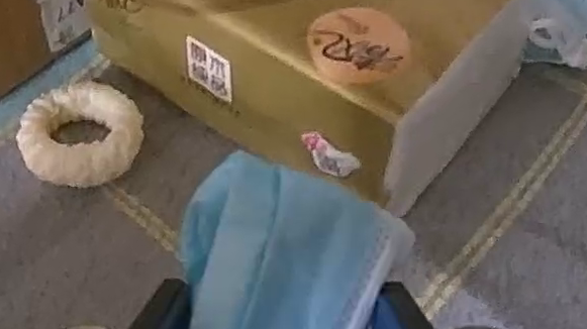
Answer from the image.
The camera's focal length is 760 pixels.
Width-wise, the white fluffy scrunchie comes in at 4 centimetres.
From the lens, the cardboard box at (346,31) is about 21 centimetres away.
